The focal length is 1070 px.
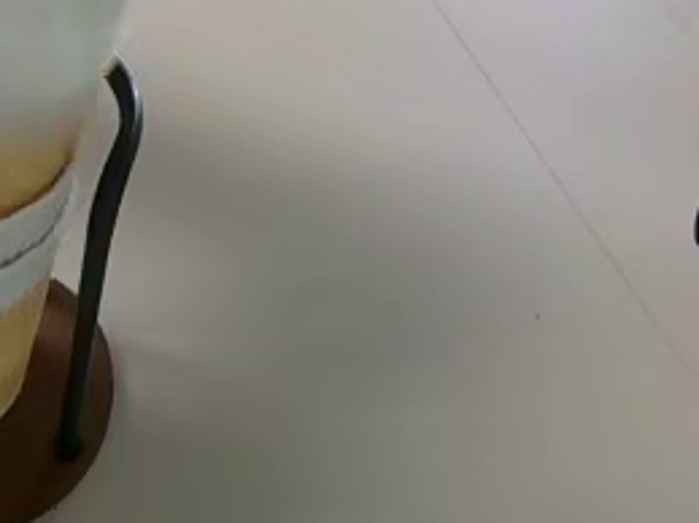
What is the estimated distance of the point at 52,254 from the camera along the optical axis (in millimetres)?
271

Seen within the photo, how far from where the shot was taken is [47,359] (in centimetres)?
33.5

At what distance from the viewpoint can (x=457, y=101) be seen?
499 millimetres

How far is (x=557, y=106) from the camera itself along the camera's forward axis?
20.43 inches

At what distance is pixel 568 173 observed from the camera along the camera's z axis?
48.5 centimetres

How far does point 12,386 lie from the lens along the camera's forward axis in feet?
1.006

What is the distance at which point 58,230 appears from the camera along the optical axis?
26.5 centimetres

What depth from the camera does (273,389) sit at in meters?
0.363
